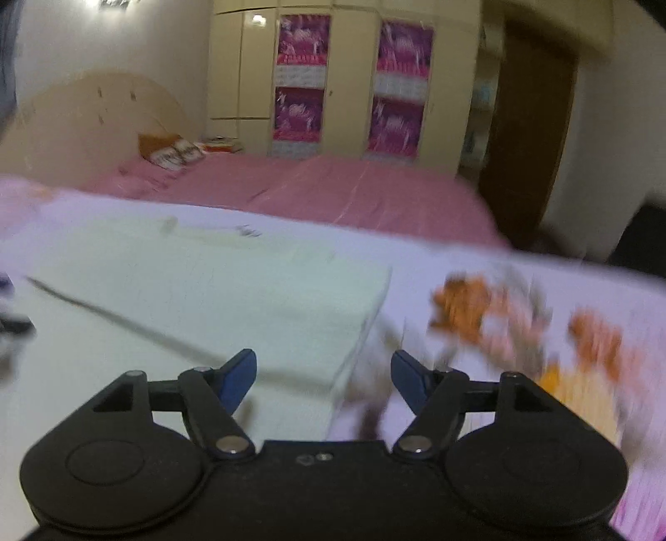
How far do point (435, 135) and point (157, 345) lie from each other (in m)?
2.385

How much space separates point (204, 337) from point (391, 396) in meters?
0.154

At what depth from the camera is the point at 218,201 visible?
1.188 metres

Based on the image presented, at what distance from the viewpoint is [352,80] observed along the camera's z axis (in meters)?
1.893

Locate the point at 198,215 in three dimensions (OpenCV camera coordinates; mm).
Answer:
(-182, -101, 406)

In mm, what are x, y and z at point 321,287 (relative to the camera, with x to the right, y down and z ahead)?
(-7, 0, 300)

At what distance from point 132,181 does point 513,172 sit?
9.775ft

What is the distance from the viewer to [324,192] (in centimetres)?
126.9

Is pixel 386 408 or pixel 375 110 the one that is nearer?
pixel 386 408

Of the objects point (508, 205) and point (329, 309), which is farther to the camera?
point (508, 205)

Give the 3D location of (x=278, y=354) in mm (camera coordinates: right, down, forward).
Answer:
(-38, 51, 233)

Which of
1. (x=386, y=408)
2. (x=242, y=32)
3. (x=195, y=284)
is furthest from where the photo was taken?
(x=242, y=32)

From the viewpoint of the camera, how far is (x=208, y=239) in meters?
0.357

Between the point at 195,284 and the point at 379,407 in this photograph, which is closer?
the point at 379,407

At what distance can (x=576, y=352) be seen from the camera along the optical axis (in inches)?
9.24

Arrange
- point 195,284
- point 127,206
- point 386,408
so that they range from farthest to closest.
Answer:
point 127,206
point 195,284
point 386,408

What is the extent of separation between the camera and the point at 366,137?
2153 millimetres

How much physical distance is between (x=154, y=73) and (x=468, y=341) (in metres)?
2.101

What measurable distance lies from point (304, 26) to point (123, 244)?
2.232 m

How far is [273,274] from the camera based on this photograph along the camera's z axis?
31.4cm

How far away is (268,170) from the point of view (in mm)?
1570

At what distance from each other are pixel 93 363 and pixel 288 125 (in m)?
2.344

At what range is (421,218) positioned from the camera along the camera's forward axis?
46.67 inches
